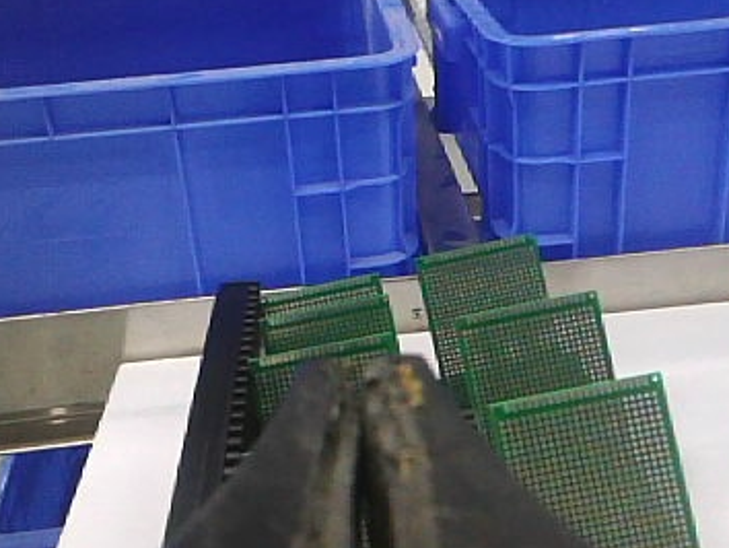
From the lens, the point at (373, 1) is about 693 millimetres away.
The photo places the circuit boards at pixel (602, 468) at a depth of 351 millimetres.
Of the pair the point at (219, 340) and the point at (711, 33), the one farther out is the point at (711, 33).
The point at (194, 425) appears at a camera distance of 371 millimetres.
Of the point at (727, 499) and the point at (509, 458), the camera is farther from the point at (727, 499).
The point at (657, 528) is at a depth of 351 millimetres.
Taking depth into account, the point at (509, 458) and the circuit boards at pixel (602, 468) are 31 millimetres apart.
